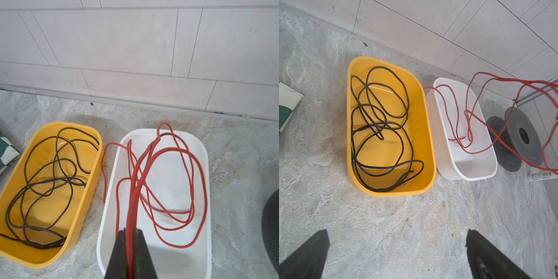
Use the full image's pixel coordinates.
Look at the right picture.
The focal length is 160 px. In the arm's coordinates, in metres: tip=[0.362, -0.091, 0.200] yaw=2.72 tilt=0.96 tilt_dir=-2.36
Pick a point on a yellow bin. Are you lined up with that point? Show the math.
Yellow bin: pixel (422, 130)
Spot straight below the gripper: (340, 228)
Gap right in the picture ≈ 0.135 m
Gap up in the picture ≈ 0.173 m
Picture right, in the arm's axes = (cos(yaw), sin(yaw)) = (cos(2.72), sin(2.72)) = (-0.912, 0.409)
Picture up, in the arm's axes = (-sin(yaw), cos(yaw)) = (-0.409, -0.912)
Move = gap right × picture right + gap up × picture up = 0.135 × (-0.912, 0.409) + 0.173 × (-0.409, -0.912) = (-0.194, -0.103) m
Target = tip + move = (0.362, -0.091) + (-0.194, -0.103) = (0.168, -0.194) m
Distance to move = √((-0.194)² + (-0.103)²) = 0.220 m
Lined up (within 0.02 m)? 0.220 ≥ 0.02, so no
